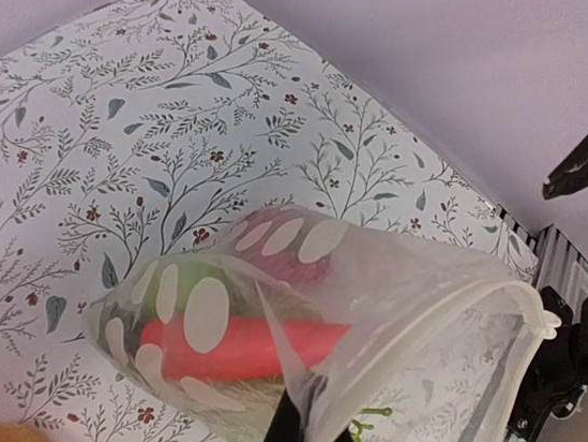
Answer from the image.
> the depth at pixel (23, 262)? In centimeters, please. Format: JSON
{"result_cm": 26.6}
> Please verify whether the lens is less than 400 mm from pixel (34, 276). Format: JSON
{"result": true}
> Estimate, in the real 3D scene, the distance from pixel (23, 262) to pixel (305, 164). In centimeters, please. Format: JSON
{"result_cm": 30.2}
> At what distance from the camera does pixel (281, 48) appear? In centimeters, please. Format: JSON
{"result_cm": 46.8}
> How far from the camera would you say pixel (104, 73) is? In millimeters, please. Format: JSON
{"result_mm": 375}
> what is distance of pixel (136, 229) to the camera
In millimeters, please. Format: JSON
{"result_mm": 312}
